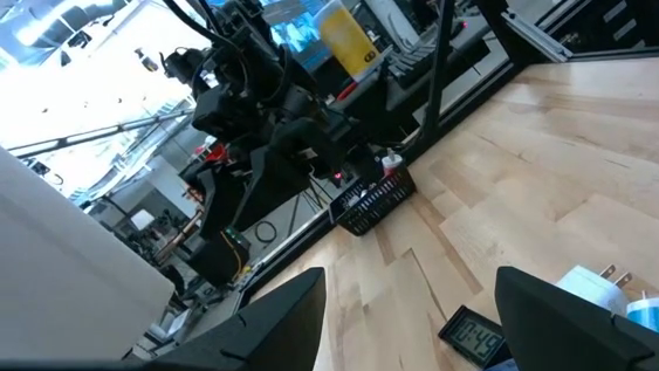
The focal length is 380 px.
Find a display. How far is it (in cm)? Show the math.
Pixel: (474, 337)
Endpoints: (463, 357), (493, 321)
Size in pixels = sqrt((493 - 463)**2 + (357 - 321)**2) = 47 px
Actual size ~ 3.5 cm
Depth = focal length * actual size / size in pixels = 380 * 3.5 / 47 = 28.3 cm
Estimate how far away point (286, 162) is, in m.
0.357
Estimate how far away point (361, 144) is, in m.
0.716
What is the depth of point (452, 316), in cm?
31.8
